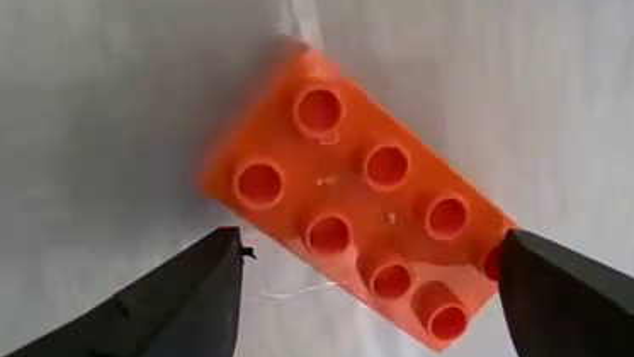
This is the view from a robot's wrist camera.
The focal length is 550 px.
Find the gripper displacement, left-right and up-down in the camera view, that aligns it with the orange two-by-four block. Left by 1 millimetre; up by 12 millimetres
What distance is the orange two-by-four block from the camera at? 99 millimetres
